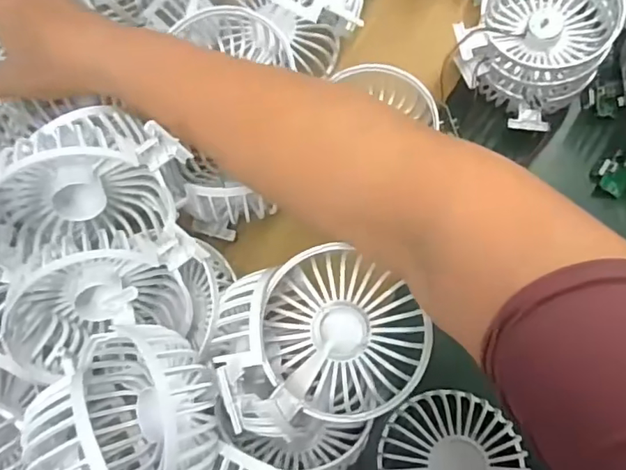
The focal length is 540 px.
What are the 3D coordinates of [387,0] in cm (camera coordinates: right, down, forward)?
(5.9, -18.6, 42.4)

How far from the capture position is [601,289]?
0.18 metres

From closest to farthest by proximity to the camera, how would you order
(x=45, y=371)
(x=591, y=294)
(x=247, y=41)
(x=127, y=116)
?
1. (x=591, y=294)
2. (x=45, y=371)
3. (x=127, y=116)
4. (x=247, y=41)

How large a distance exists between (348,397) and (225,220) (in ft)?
0.48

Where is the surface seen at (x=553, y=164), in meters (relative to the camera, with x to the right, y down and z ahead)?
(0.180, -0.052, 0.401)

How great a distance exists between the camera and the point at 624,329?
169mm

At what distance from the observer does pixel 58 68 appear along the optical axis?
0.966ft

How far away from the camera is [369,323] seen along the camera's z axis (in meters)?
0.30

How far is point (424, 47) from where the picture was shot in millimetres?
406

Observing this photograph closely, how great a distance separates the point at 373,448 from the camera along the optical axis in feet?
1.09

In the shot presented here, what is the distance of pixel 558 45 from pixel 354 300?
23.5 centimetres

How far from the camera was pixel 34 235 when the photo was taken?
28.7 cm

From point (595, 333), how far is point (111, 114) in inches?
10.28

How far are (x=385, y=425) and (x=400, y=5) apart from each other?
1.030 feet

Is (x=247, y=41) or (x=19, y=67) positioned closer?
(x=19, y=67)

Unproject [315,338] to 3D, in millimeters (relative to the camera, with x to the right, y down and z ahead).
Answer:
(1, 57, 297)

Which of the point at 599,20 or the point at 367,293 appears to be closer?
the point at 367,293

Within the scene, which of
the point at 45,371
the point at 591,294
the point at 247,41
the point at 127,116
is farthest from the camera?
the point at 247,41

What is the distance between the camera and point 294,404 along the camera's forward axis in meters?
0.28

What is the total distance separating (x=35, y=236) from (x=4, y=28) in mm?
123

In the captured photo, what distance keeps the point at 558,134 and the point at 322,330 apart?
0.820 feet

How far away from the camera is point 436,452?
0.30 meters

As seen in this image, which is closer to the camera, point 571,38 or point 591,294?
point 591,294
